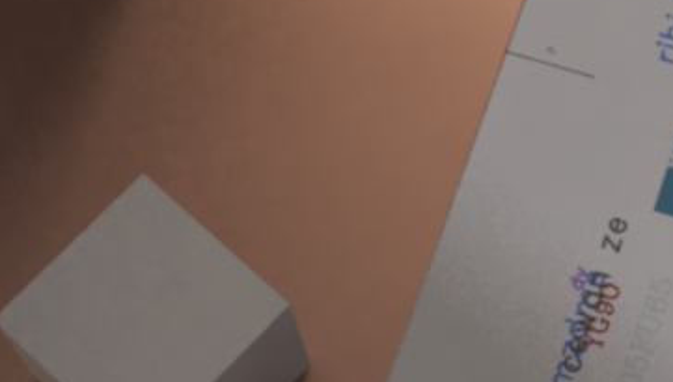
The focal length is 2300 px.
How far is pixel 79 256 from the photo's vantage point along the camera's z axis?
1.773 feet

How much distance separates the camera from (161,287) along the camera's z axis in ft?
1.757

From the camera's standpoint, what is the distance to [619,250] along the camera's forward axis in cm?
52.3

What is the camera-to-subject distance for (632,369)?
513 millimetres

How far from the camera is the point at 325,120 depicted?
0.600 m

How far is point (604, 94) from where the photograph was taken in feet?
1.761

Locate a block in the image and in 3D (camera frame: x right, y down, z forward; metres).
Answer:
(157,338), at (-0.041, 0.034, 0.531)

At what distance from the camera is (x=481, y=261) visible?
1.722 ft
